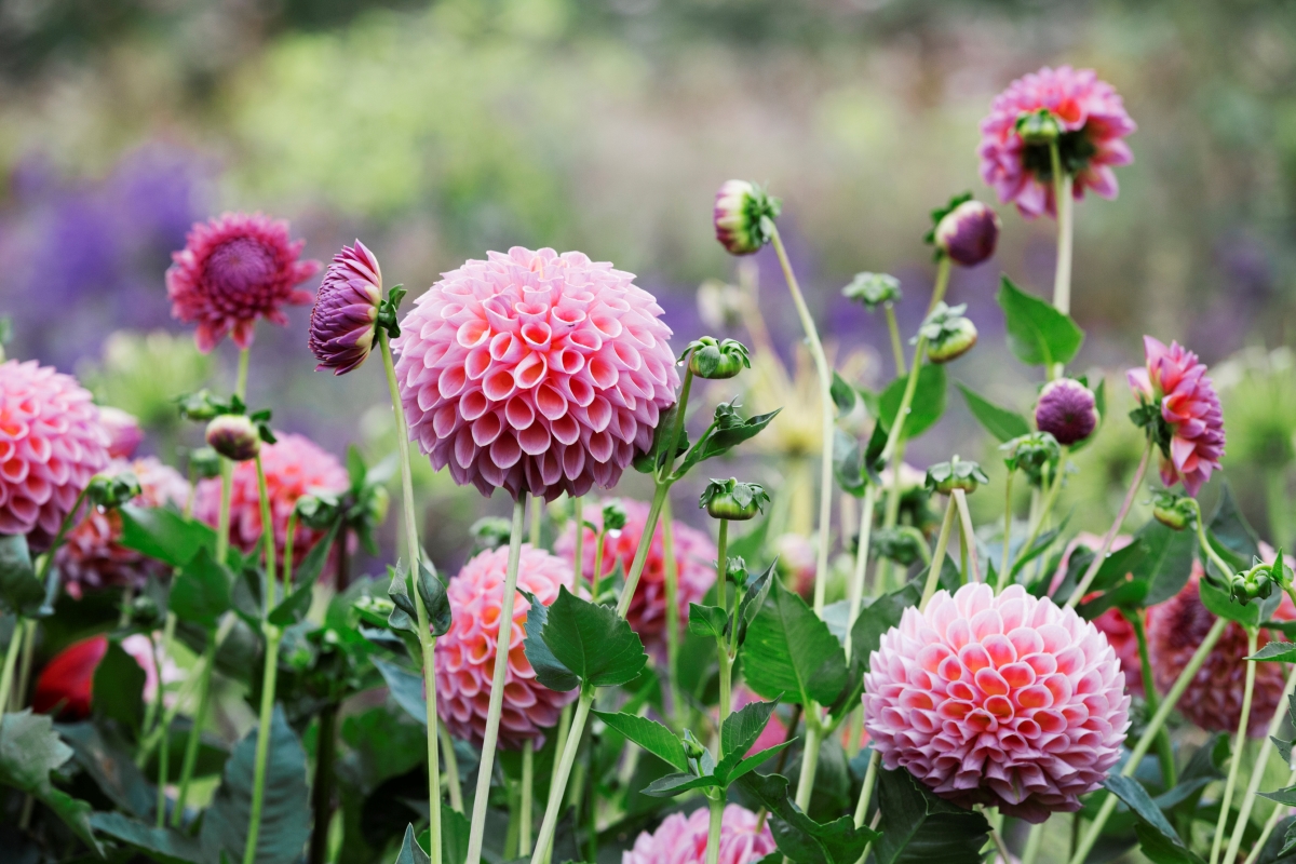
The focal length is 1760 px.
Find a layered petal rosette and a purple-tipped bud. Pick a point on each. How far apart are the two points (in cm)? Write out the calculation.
Layered petal rosette: pixel (534, 374), depth ≈ 59.5 cm
Purple-tipped bud: pixel (346, 310), depth ≈ 58.0 cm
Gap in the image plane ≈ 6.4 cm
Depth gap = 59.5 - 58.0 = 1.5 cm
Distance = √(gap in the image plane² + depth gap²) = √(6.4² + 1.5²) = 6.6 cm
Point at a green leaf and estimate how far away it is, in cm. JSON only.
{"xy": [792, 651], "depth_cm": 67.0}
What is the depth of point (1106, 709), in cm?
62.7
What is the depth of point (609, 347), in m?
0.602
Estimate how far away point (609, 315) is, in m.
0.609
